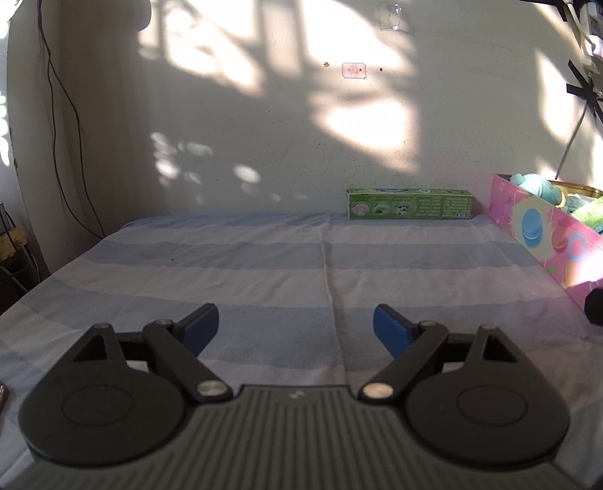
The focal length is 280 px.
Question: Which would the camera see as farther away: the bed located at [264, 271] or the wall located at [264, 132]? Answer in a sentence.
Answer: Comparing the wall located at [264, 132] and the bed located at [264, 271], the more distant object is the wall.

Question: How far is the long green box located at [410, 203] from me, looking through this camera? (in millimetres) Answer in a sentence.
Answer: Along the camera's viewing axis, the long green box located at [410, 203] is 382 mm out.

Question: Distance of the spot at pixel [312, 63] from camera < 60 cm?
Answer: yes

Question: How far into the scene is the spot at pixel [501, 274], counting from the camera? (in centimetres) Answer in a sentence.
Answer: Relative to the camera, the spot at pixel [501, 274] sits at a depth of 22.5 cm.

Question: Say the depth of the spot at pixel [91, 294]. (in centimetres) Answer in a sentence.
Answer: The range from the camera to the spot at pixel [91, 294] is 25.1 cm.

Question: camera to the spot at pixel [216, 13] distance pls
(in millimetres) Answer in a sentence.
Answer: The spot at pixel [216, 13] has a depth from the camera of 308 mm.

